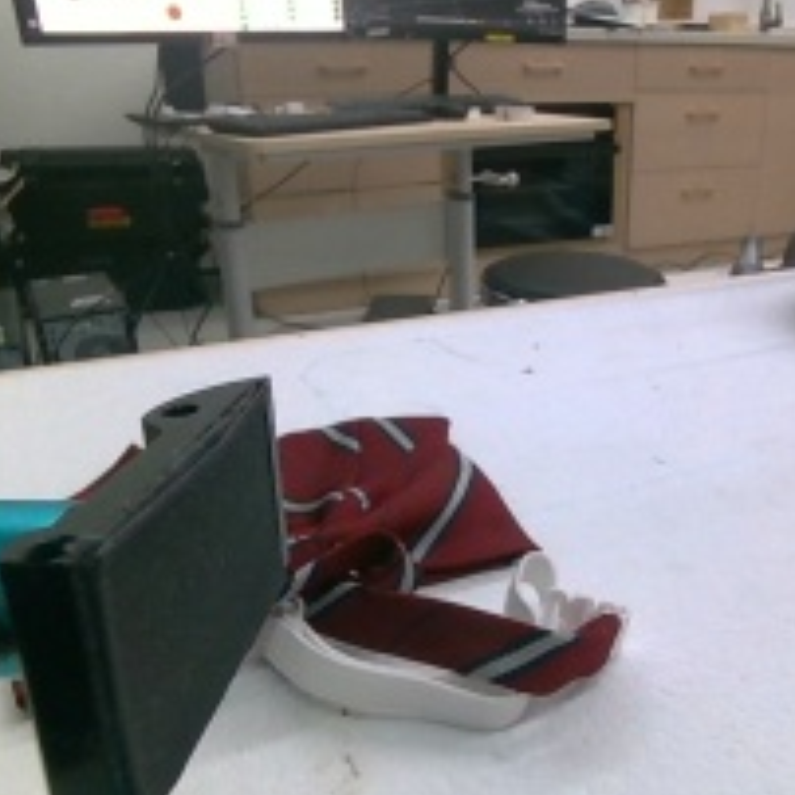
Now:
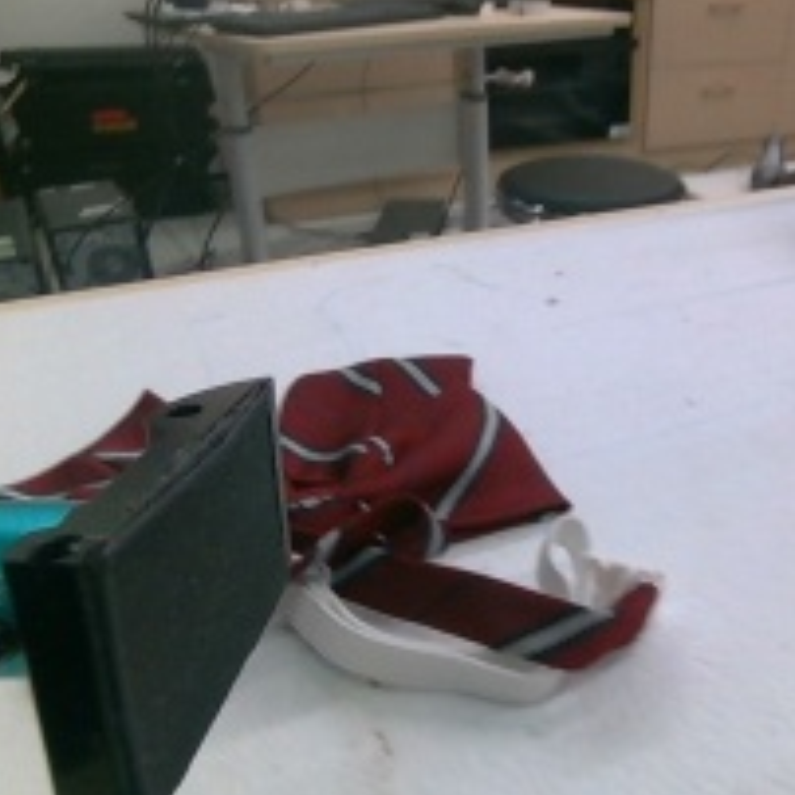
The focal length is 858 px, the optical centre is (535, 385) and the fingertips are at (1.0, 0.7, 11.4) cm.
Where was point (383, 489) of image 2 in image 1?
[360, 530]
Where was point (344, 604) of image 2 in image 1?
[317, 634]
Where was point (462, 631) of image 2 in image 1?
[431, 659]
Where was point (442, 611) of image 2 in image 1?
[413, 640]
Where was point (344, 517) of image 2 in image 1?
[321, 552]
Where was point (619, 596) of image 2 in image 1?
[584, 623]
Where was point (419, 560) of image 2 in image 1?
[392, 592]
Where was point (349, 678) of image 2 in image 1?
[320, 707]
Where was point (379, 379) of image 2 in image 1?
[359, 437]
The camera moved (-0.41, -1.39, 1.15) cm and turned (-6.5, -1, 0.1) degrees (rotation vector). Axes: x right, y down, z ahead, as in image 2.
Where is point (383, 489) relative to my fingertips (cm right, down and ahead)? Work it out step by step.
Match in image 1: (360, 530)
Lens distortion: small
Without the rotation = (360, 530) rotated by (6.5, 1, -0.1) degrees = (378, 431)
Disparity in y = 431 - 489 = -58 px
Pixels from centre = 431 - 385 = 46 px
Depth = (focal length * move down - pixels from centre * move ahead) / disparity = (858 * (-1.39) - 46 * 1.15) / (-58) = (-1192.62 - 52.9) / (-58) = -1245.52 / (-58) = 21.5 cm
Right of the camera = (x - centre x) * depth / focal length = (383 - 535) * 21.5 / 858 = -3.8 cm
Down from the camera = (y - centre y) * depth / focal length = (489 - 385) * 21.5 / 858 = 2.6 cm
Offset = (right, down, depth) - fingertips = (-3.8, 2.6, 21.5) - (1.0, 0.7, 11.4) = (-4.8, 1.9, 10.1) cm
Would the fingertips close on that exact spot? no
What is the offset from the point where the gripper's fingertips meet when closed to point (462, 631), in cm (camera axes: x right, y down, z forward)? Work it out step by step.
Match in image 1: (431, 659)
Lens distortion: small
Without the rotation = (431, 659) rotated by (6.5, 1, -0.1) degrees = (449, 555)
Disparity in y = 555 - 631 = -76 px
Pixels from centre = 555 - 385 = 170 px
Depth = (focal length * move down - pixels from centre * move ahead) / disparity = (858 * (-1.39) - 170 * 1.15) / (-76) = (-1192.62 - 195.5) / (-76) = -1388.12 / (-76) = 18.3 cm
Right of the camera = (x - centre x) * depth / focal length = (462 - 535) * 18.3 / 858 = -1.6 cm
Down from the camera = (y - centre y) * depth / focal length = (631 - 385) * 18.3 / 858 = 5.2 cm
Offset = (right, down, depth) - fingertips = (-1.6, 5.2, 18.3) - (1.0, 0.7, 11.4) = (-2.6, 4.5, 6.9) cm
Would the fingertips close on that exact spot? no
